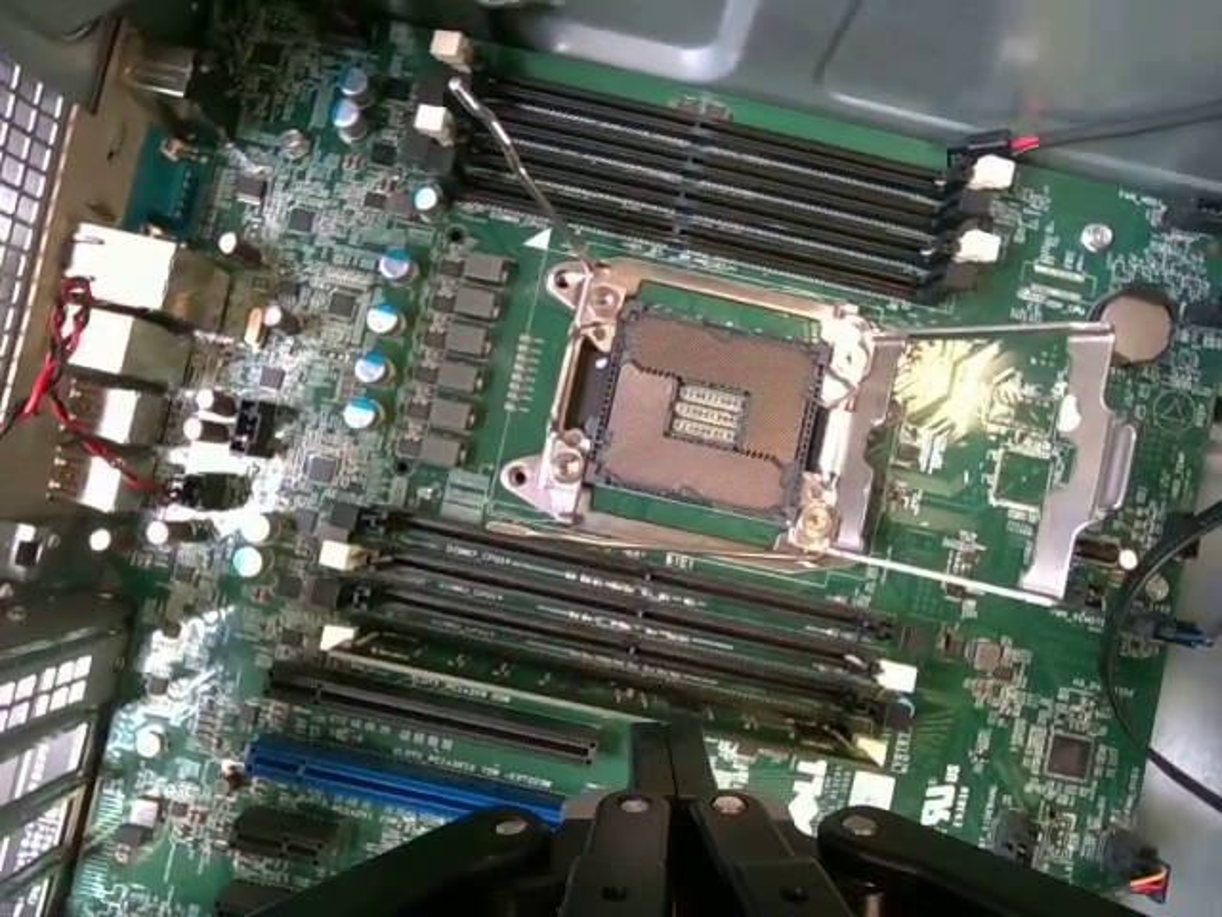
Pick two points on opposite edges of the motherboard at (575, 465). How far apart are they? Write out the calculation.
Real size ≈ 29.4 cm
Opposite edges: (160, 460), (1200, 474)
Size in the image = sqrt((1200 - 160)^2 + (474 - 460)^2) = 1040 px
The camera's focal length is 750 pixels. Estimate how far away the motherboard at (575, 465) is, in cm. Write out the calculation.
Distance = focal length * real size / size in the image = 750 * 29.4 / 1040 = 21.2 cm
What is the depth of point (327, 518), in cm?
20.6
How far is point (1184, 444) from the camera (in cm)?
21.3
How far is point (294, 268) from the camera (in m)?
0.210
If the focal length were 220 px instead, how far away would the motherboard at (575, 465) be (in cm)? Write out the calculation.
Distance = focal length * real size / size in the image = 220 * 29.4 / 1040 = 6.2 cm
